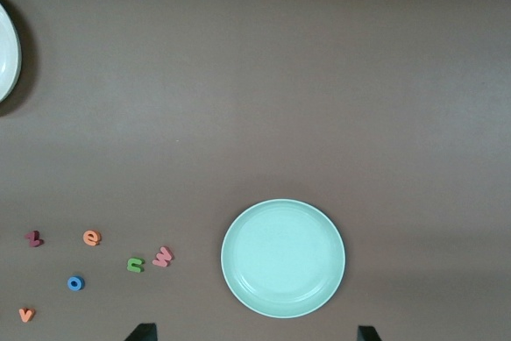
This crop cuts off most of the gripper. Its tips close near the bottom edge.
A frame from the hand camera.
Which side of the fingers is the blue plate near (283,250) on, and how far over, in mm? Digits only. Positive means right.

+16

How far into the scene is the blue plate, counting from the camera, in mm? Digits only.

561

